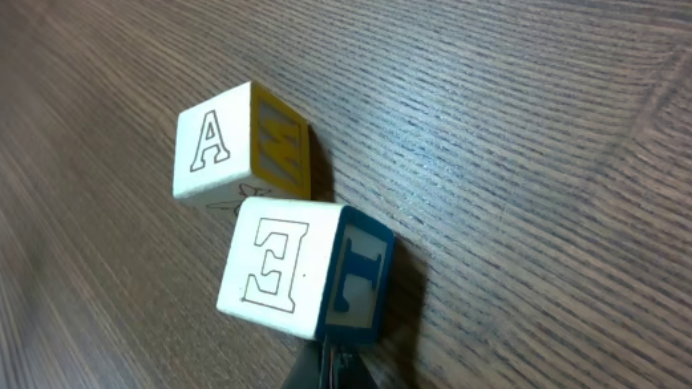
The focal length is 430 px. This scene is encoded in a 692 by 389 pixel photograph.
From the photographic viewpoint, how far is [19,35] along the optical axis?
32.4cm

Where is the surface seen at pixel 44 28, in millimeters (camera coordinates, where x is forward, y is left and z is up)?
(299, 215, 118)

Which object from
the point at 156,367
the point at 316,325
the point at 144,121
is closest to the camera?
the point at 316,325

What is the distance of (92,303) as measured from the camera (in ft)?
0.59

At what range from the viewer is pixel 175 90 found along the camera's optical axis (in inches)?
7.62

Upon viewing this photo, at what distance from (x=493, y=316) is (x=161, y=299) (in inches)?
4.73

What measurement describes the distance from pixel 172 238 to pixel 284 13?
9.9 cm

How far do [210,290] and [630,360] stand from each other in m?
0.12

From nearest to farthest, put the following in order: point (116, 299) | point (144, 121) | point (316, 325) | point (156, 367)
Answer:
point (316, 325) < point (156, 367) < point (116, 299) < point (144, 121)

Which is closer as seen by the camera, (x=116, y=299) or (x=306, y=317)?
(x=306, y=317)

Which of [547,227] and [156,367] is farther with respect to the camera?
[156,367]

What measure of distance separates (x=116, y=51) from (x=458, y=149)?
207mm

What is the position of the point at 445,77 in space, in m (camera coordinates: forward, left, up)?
(0.126, -0.029, 0.034)

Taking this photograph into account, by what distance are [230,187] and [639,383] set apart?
0.340ft

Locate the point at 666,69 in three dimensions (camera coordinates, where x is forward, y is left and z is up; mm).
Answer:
(99, -72, 28)

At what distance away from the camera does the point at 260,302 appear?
98mm

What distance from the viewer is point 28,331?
20.0 cm

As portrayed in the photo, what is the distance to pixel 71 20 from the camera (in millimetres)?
278

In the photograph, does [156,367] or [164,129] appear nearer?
[156,367]

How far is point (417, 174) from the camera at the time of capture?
12.2cm

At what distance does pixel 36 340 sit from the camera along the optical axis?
0.639ft

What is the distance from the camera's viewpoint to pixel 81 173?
21.6 centimetres

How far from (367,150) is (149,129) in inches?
4.60
